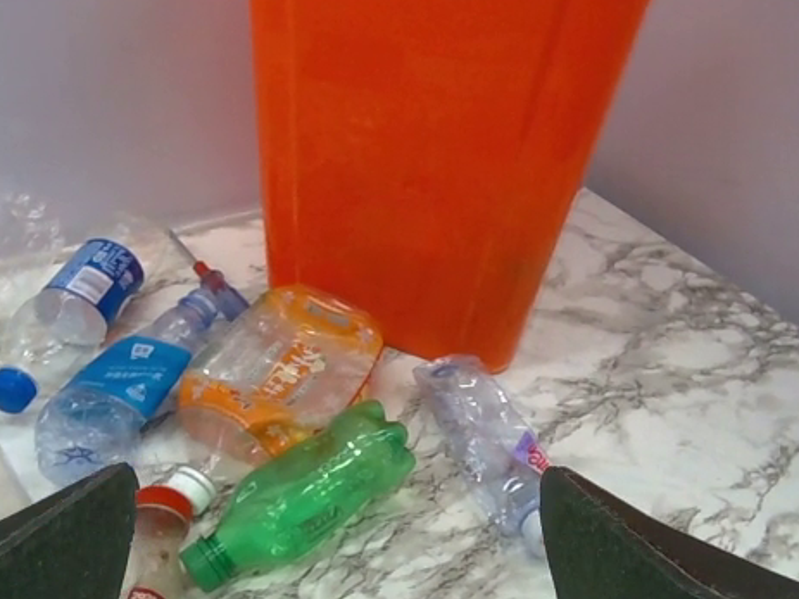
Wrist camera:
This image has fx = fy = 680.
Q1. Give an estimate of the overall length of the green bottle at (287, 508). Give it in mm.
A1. about 160 mm

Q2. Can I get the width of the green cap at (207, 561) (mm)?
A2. about 24 mm

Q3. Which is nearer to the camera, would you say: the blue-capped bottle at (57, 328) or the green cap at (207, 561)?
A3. the green cap

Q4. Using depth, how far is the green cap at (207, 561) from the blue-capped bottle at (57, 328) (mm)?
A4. about 241 mm

